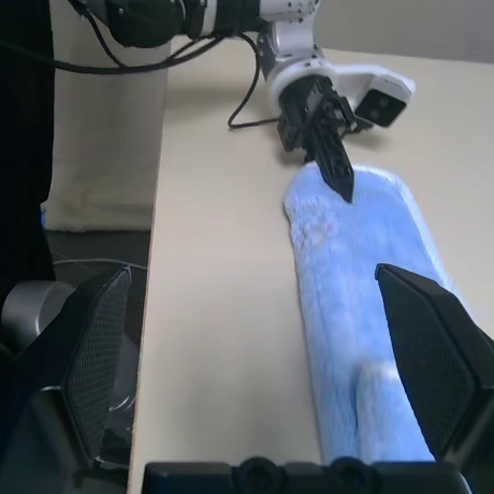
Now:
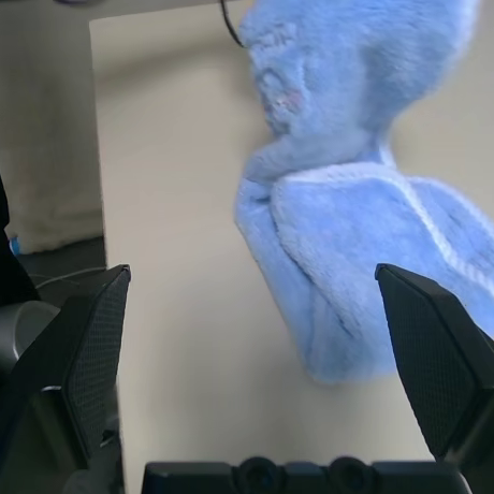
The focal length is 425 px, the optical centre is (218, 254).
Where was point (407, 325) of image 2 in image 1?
on the gripper
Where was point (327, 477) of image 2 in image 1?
on the gripper
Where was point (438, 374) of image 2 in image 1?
on the gripper
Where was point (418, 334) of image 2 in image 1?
on the gripper
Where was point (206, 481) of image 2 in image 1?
on the gripper
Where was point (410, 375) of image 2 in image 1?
on the gripper
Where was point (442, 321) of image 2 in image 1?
on the gripper
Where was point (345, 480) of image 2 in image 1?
on the gripper
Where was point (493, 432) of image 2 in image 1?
on the gripper
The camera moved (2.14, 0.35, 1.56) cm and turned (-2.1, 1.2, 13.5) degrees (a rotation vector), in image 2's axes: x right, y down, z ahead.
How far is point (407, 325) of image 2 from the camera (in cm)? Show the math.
Match in image 1: it moves with the camera, so can't triangulate
Depth: about 10.7 cm
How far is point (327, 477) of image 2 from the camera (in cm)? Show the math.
Match in image 1: it moves with the camera, so can't triangulate
Depth: about 6.1 cm
